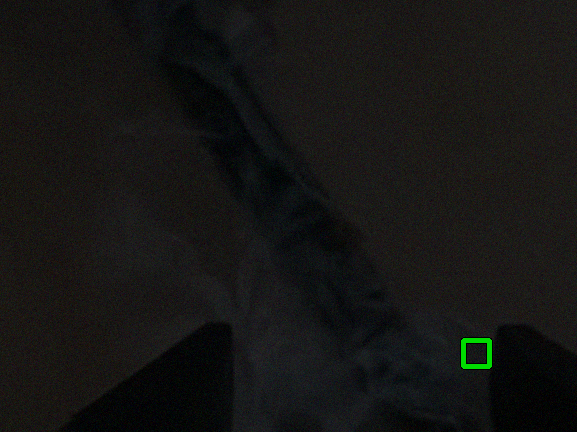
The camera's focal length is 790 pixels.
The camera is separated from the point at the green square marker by 14.6 cm.
